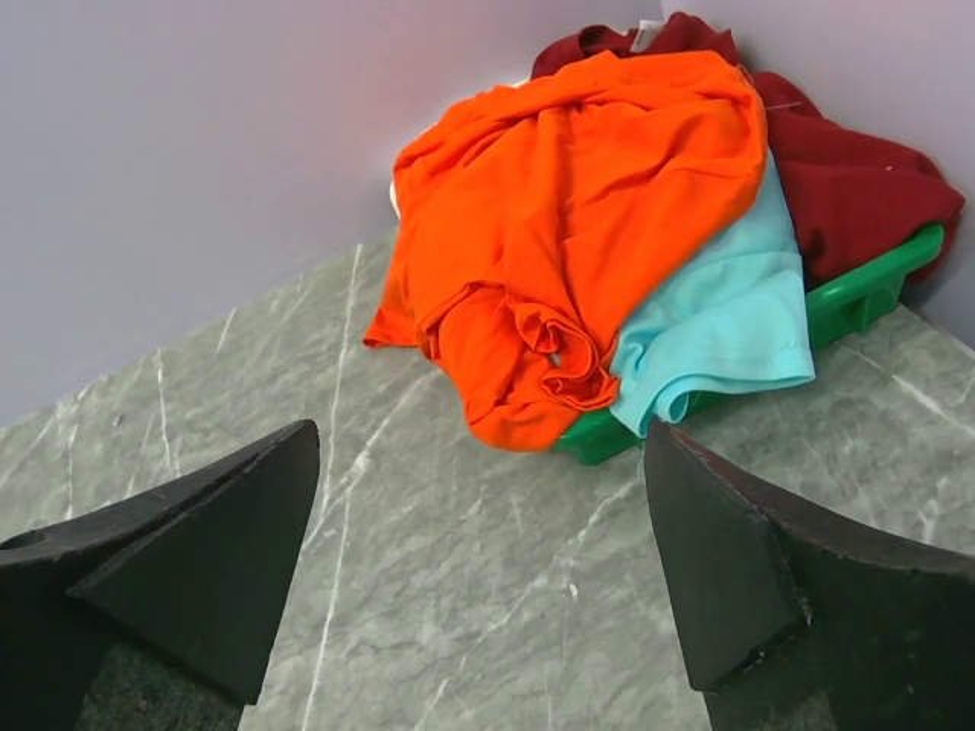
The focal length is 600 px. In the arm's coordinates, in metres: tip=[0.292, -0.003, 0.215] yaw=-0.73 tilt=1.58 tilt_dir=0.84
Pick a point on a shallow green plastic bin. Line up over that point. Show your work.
Shallow green plastic bin: at (869, 280)
Spot straight below the gripper: (639, 656)
Gap right in the image ~ 0.158 m
Gap up in the image ~ 0.160 m
Image right, in the arm's axes = (cos(yaw), sin(yaw)) = (cos(-0.73), sin(-0.73)) = (0.745, -0.667)
Image up, in the arm's axes = (-sin(yaw), cos(yaw)) = (0.667, 0.745)
Move = gap right * image right + gap up * image up = 0.158 * (0.745, -0.667) + 0.160 * (0.667, 0.745) = (0.224, 0.014) m
New position = tip + move = (0.292, -0.003) + (0.224, 0.014) = (0.516, 0.011) m
Distance to move = sqrt(0.224**2 + 0.014**2) = 0.224 m
Lined up before the move (within 0.02 m)? 0.224 >= 0.02, so no
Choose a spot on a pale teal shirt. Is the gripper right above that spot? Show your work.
Pale teal shirt: at (716, 320)
Spot straight below the gripper: (639, 656)
Gap right in the image ~ 0.075 m
Gap up in the image ~ 0.135 m
Image right, in the arm's axes = (cos(yaw), sin(yaw)) = (cos(-0.73), sin(-0.73)) = (0.745, -0.667)
Image up, in the arm's axes = (-sin(yaw), cos(yaw)) = (0.667, 0.745)
Move = gap right * image right + gap up * image up = 0.075 * (0.745, -0.667) + 0.135 * (0.667, 0.745) = (0.146, 0.051) m
New position = tip + move = (0.292, -0.003) + (0.146, 0.051) = (0.438, 0.048) m
Distance to move = sqrt(0.146**2 + 0.051**2) = 0.155 m
Lined up (within 0.02 m)? 0.155 >= 0.02, so no
